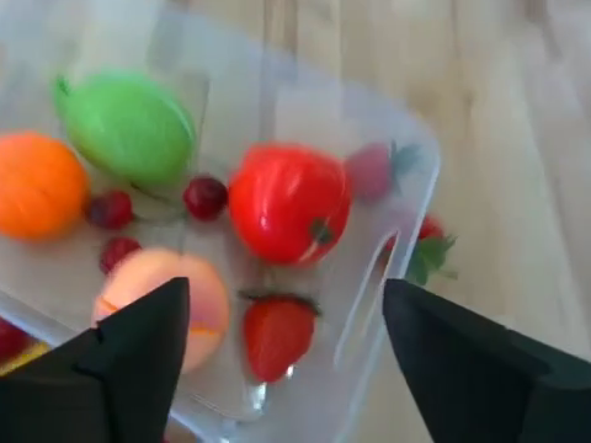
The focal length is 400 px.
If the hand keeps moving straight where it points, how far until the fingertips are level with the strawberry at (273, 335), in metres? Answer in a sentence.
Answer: The axial distance from the jaws to the strawberry at (273, 335) is 0.049 m.
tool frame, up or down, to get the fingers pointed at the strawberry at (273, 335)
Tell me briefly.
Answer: It's down in the gripper's frame.
